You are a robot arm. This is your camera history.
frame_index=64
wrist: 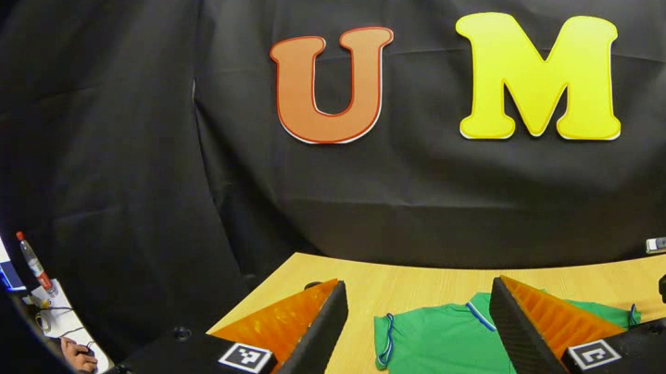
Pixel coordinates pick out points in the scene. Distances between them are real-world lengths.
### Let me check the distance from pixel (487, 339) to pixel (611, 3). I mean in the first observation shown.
roughly 32.5 inches

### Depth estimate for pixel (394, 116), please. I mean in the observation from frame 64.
Estimated at 23.3 inches.

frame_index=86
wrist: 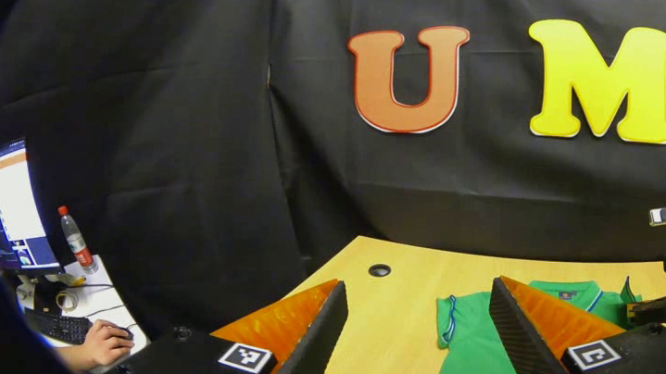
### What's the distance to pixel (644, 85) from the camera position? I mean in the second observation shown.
About 12.1 inches.

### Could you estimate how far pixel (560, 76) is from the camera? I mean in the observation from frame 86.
The camera is 16.8 inches from pixel (560, 76).

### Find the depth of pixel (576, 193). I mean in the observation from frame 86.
It's roughly 18.4 inches from the lens.

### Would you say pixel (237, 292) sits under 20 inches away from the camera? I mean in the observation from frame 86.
no

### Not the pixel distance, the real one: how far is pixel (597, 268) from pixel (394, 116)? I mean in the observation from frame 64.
It comes to 23.7 inches.

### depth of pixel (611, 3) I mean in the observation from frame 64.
Maybe 11.4 inches.

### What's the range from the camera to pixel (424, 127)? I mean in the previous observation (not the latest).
It's about 22.2 inches away.

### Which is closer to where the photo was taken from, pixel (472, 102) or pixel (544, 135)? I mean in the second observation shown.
Pixel (544, 135), I think.

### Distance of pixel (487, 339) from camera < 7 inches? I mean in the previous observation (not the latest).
no

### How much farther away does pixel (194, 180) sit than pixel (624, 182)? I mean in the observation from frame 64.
Around 15.2 inches deeper.

